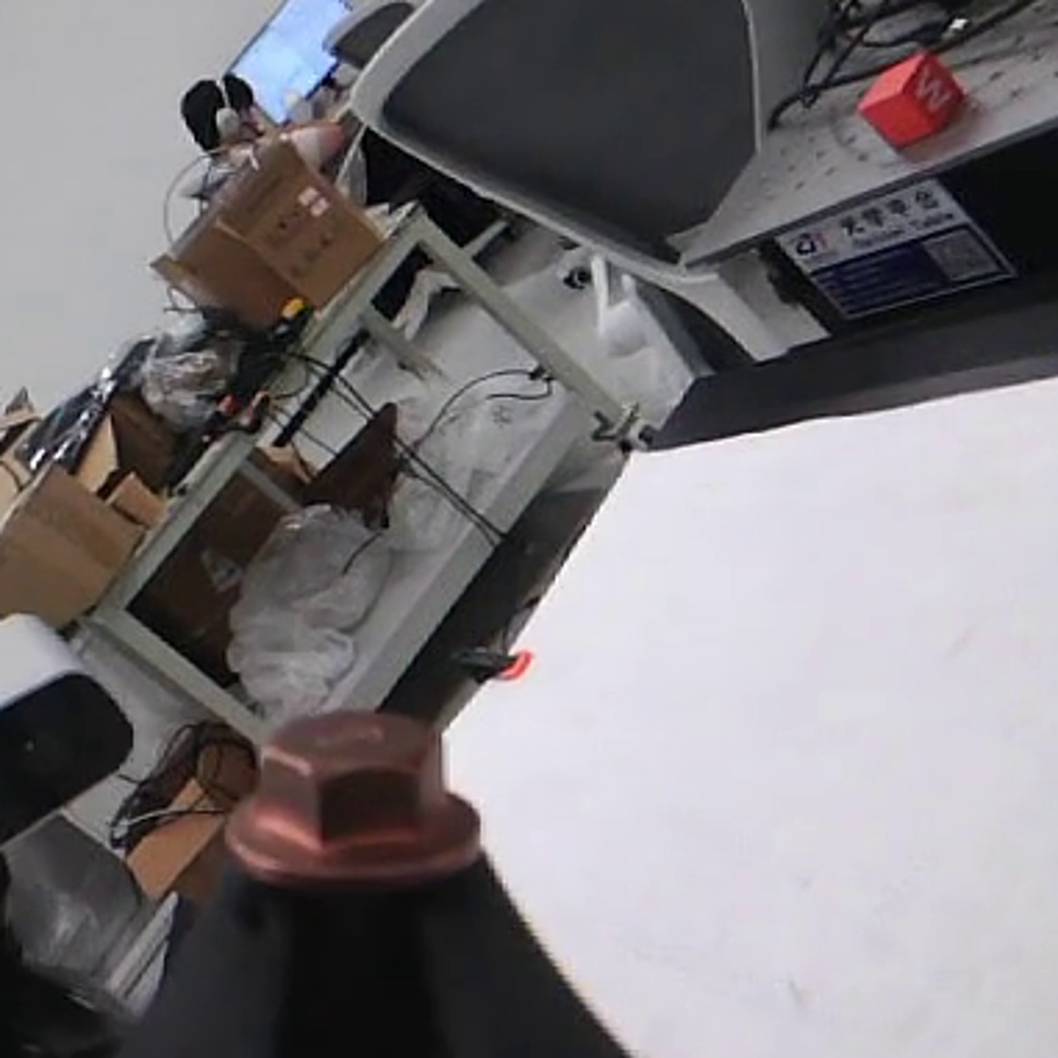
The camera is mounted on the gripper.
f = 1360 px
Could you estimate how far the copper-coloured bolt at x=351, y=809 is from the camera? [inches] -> 3.9 inches
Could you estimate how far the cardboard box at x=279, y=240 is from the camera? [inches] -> 86.6 inches
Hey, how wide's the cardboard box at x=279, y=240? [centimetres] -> 24.3 centimetres
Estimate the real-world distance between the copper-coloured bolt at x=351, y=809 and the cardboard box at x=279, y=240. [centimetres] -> 216.3 centimetres
